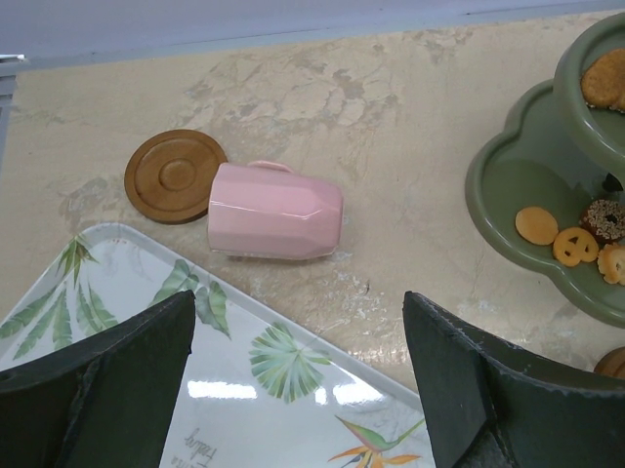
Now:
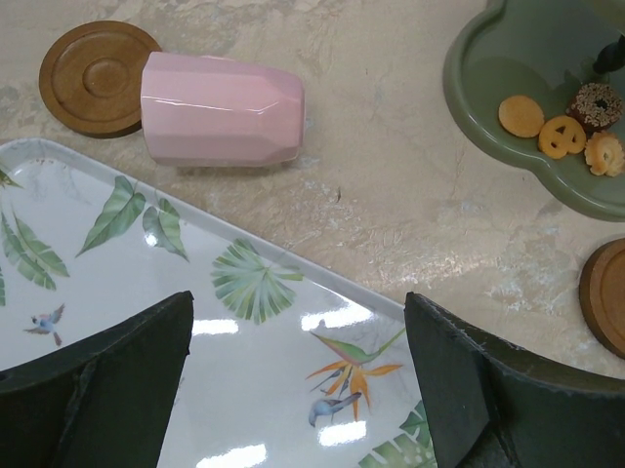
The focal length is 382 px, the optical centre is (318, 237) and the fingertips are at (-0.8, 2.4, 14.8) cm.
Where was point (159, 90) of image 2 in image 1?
[225, 196]
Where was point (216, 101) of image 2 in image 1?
[270, 207]
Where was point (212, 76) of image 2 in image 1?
[268, 187]
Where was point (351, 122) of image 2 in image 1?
[381, 222]
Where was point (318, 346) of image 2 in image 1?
[341, 430]
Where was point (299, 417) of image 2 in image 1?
out of view
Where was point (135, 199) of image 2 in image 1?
[190, 279]
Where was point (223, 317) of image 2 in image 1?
[256, 393]
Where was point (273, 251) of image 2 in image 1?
[305, 335]
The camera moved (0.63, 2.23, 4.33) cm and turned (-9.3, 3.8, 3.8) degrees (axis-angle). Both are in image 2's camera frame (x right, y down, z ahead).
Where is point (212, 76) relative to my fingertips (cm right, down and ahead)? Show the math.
Match in image 1: (268, 187)
Lens distortion: small
Without the rotation = (268, 187) rotated by (9.3, -3.8, -3.8) degrees = (234, 126)
Parallax in y = 126 - 76 = 50 px
Pixels from centre = 126 - 237 = -111 px
Depth = (focal length · move down - pixels from centre · move ahead) / parallax = (382 · 2.23 - (-111) · 4.33) / 50 = (851.86 - (-480.63)) / 50 = 1332.49 / 50 = 26.6 cm
Right of the camera = (x - centre x) · depth / focal length = (212 - 318) · 26.6 / 382 = -7.4 cm
Down from the camera = (y - centre y) · depth / focal length = (76 - 237) · 26.6 / 382 = -11.2 cm
From the fingertips = (right, down, depth) - fingertips = (-7.4, -11.2, 26.6) - (-0.8, 2.4, 14.8) = (-6.6, -13.6, 11.8) cm
If I closed now, would that point be between the fingertips? no
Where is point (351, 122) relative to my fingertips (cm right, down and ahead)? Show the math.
Match in image 1: (381, 222)
Lens distortion: small
Without the rotation = (381, 222) rotated by (9.3, -3.8, -3.8) degrees = (353, 156)
Parallax in y = 156 - 122 = 34 px
Pixels from centre = 156 - 237 = -81 px
Depth = (focal length · move down - pixels from centre · move ahead) / parallax = (382 · 2.23 - (-81) · 4.33) / 34 = (851.86 - (-350.73)) / 34 = 1202.59 / 34 = 35.4 cm
Right of the camera = (x - centre x) · depth / focal length = (351 - 318) · 35.4 / 382 = 3.1 cm
Down from the camera = (y - centre y) · depth / focal length = (122 - 237) · 35.4 / 382 = -10.7 cm
From the fingertips = (right, down, depth) - fingertips = (3.1, -10.7, 35.4) - (-0.8, 2.4, 14.8) = (3.9, -13.1, 20.6) cm
If I closed now, would that point be between the fingertips? no
